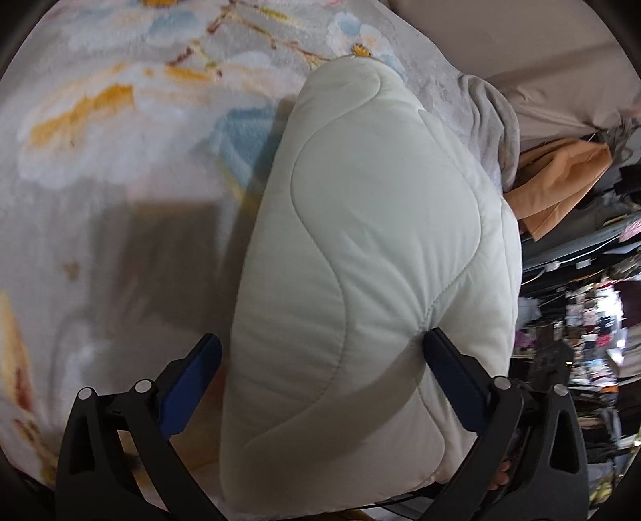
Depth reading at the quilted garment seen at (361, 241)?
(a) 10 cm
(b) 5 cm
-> (a)
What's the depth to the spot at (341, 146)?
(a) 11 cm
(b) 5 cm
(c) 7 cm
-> (a)
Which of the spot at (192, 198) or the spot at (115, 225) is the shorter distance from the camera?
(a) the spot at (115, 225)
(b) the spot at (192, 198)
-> (a)
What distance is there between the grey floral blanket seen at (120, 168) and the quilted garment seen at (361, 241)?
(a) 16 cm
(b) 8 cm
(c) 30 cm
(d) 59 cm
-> (a)
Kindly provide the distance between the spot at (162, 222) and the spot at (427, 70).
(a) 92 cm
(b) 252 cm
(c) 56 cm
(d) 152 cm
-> (c)
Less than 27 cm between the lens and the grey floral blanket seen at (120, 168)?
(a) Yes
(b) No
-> (a)
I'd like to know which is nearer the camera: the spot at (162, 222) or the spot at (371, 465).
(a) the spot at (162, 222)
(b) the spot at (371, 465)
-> (b)
